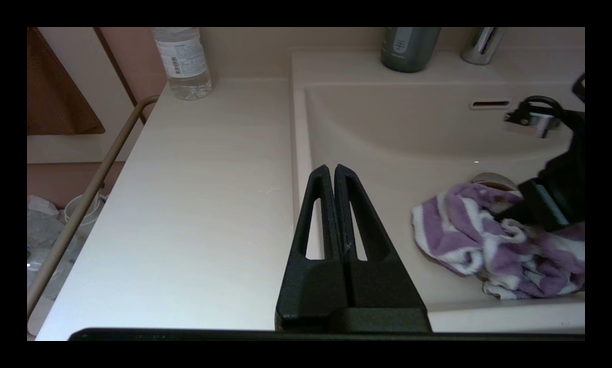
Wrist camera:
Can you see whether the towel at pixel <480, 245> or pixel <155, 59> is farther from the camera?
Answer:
Pixel <155, 59> is farther.
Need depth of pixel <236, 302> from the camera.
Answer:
The depth is 9.8 inches.
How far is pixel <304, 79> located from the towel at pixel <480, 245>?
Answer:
approx 12.4 inches
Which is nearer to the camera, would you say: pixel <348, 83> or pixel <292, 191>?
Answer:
Going with pixel <292, 191>.
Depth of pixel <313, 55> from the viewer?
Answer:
About 18.2 inches.
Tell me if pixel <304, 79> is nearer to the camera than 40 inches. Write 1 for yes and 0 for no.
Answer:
1
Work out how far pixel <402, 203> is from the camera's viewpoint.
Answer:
I'd say 16.1 inches.
